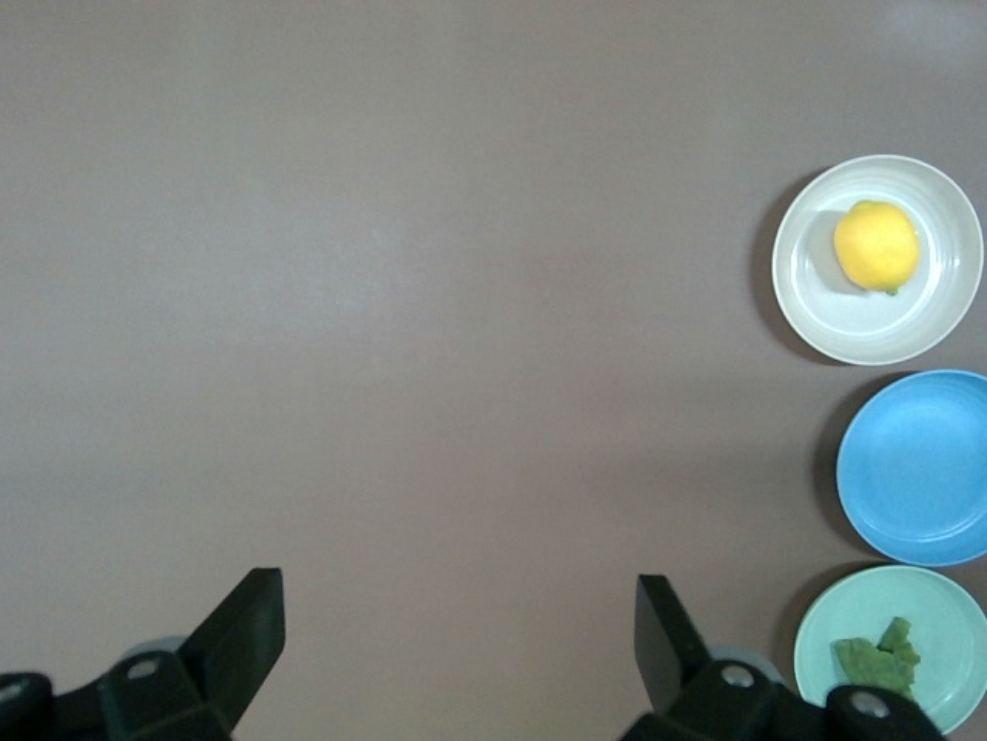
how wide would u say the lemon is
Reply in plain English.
Best guess: 0.080 metres.
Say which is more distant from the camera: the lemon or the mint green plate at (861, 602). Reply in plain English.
Probably the mint green plate.
